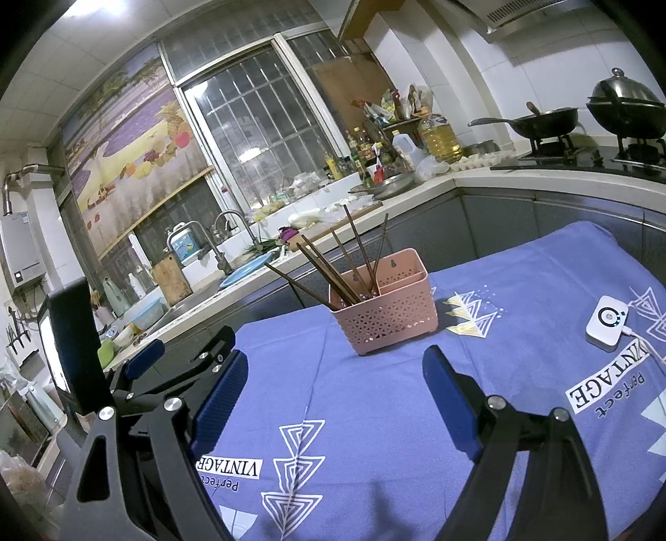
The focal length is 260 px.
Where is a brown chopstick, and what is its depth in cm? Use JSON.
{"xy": [329, 305], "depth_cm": 41.0}
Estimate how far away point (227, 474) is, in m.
0.31
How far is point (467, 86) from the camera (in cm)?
85.4
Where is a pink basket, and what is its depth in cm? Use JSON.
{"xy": [403, 312], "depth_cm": 39.2}
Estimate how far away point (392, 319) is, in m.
0.40
